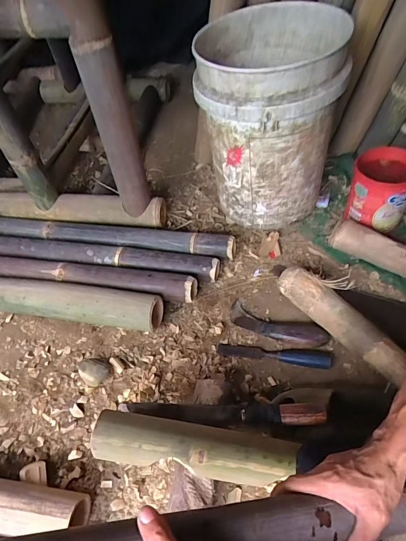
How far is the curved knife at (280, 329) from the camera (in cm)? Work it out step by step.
Edge pixels: (230, 312), (329, 341)
Actual span across the line of sight ≈ 22.0 cm
Apparent span = √((329 − 230)² + (341 − 312)²) = 103 px
Focal length ≈ 360 px
Distance = focal length × actual span / apparent span = 360 × 22.0 / 103 = 76.9 cm
